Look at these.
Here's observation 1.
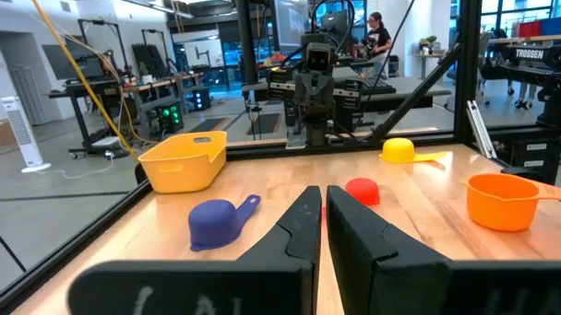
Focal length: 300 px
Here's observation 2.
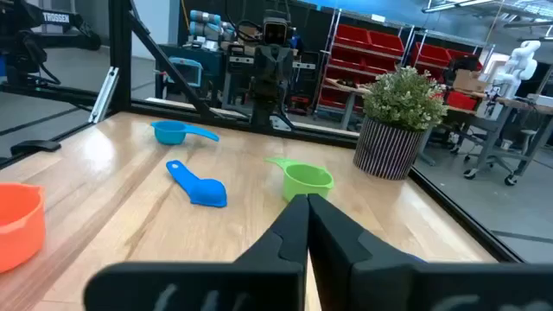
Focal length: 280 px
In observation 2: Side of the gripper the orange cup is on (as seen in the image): left
